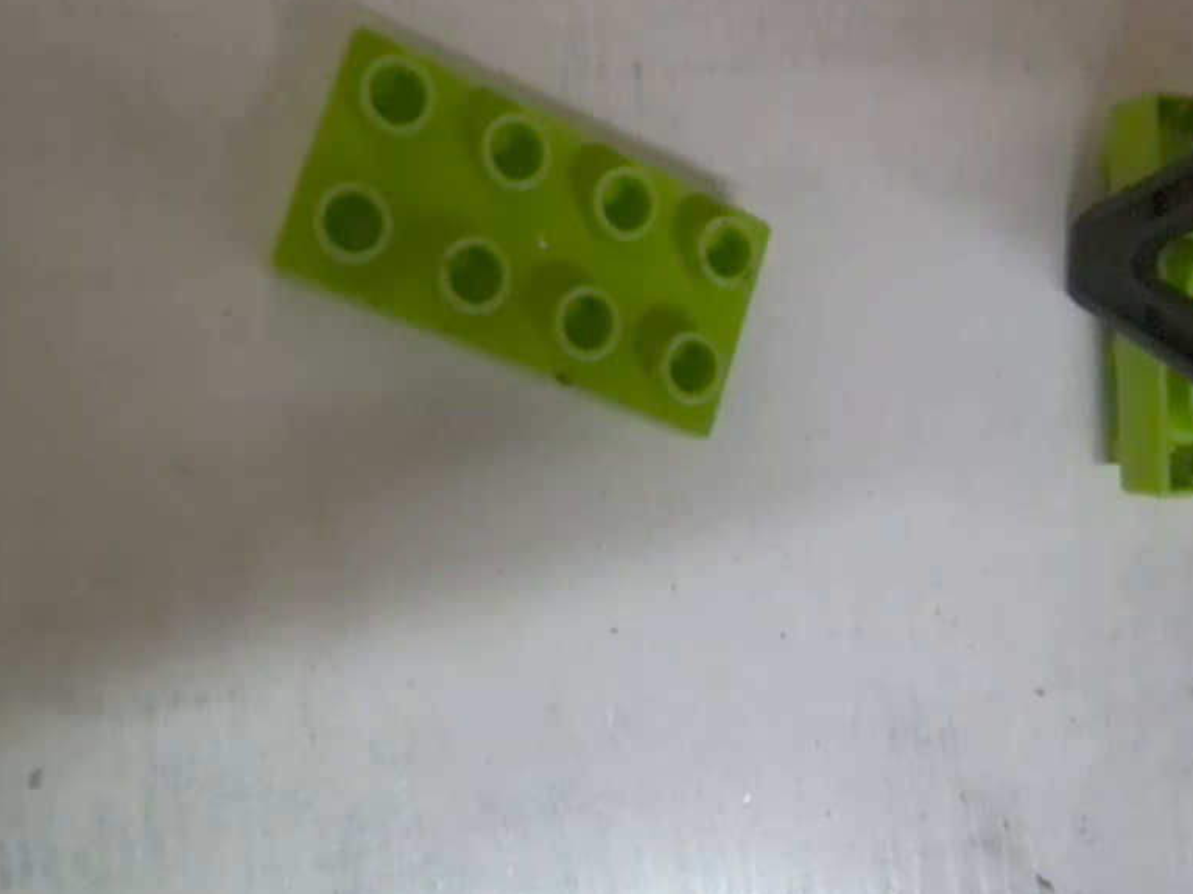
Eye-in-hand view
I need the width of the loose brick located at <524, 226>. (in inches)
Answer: around 1.3 inches
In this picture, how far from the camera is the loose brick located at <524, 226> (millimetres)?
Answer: around 139 millimetres
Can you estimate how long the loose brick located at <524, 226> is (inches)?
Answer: around 2.5 inches
